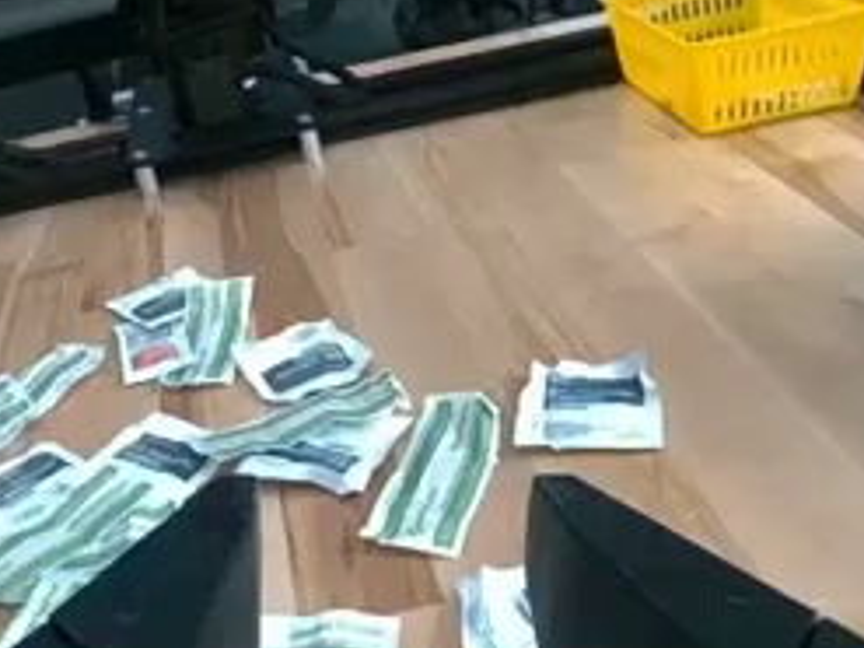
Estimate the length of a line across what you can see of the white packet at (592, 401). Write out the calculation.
Physical size ≈ 4.9 cm
Opposite edges: (519, 401), (659, 401)
Size in pixels = 659 - 519 = 140 px
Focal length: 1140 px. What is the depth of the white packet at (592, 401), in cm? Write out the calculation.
Distance = focal length * physical size / size in pixels = 1140 * 4.9 / 140 = 39.9 cm
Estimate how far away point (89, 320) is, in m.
0.560
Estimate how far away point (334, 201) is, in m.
0.638
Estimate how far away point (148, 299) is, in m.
0.564
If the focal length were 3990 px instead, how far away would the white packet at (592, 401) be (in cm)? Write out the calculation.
Distance = focal length * physical size / size in pixels = 3990 * 4.9 / 140 = 139.7 cm
